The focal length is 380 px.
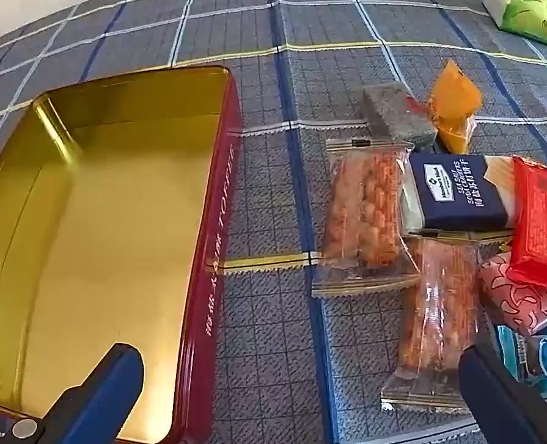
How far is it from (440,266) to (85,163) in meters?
0.266

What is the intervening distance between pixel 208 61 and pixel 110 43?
153 mm

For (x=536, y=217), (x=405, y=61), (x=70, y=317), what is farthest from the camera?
(x=405, y=61)

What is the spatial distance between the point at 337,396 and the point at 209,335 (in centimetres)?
7.1

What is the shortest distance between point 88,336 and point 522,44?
1.698 feet

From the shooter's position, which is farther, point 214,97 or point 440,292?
point 214,97

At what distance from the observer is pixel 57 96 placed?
0.259 metres

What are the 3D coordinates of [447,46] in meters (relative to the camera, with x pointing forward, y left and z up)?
(0.331, -0.177, 0.186)

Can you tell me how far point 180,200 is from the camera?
247 mm

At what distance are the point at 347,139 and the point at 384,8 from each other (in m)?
0.256

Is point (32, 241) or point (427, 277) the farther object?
point (32, 241)

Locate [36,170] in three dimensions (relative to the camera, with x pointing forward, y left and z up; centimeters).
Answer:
(26.8, 19.9, 4.4)

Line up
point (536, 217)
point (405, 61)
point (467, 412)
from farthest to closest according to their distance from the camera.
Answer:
point (405, 61) → point (536, 217) → point (467, 412)

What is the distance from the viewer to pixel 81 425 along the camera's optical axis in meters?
0.067

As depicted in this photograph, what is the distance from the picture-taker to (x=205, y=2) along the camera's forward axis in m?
0.416

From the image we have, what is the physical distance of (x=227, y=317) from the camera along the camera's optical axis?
202 millimetres

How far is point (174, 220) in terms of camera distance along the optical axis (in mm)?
239

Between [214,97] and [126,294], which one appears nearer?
[126,294]

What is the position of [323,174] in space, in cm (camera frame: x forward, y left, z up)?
(24.9, -3.3, 3.2)

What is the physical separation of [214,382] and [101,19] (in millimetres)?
494

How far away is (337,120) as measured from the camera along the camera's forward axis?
27.6 cm

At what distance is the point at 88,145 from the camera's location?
0.936 ft

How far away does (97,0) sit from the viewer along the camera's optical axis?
48.5 centimetres
